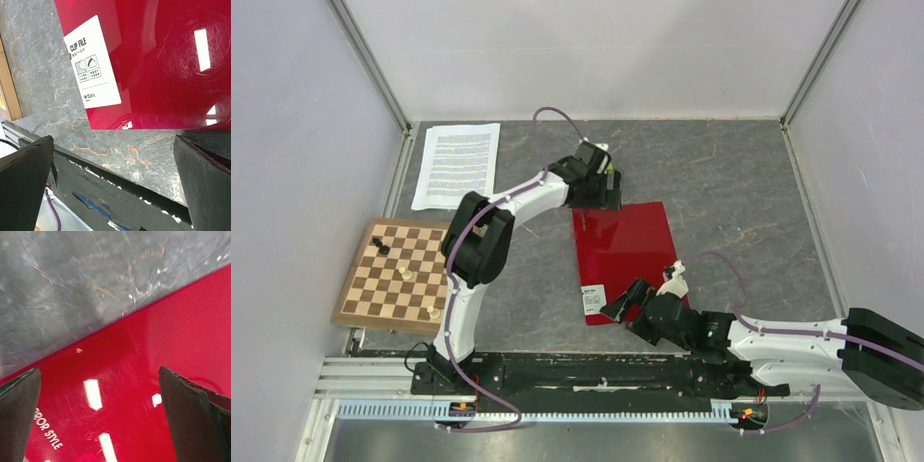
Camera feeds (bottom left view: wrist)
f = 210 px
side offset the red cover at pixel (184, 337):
8.0 centimeters to the right
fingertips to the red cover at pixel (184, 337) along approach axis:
5.1 centimeters
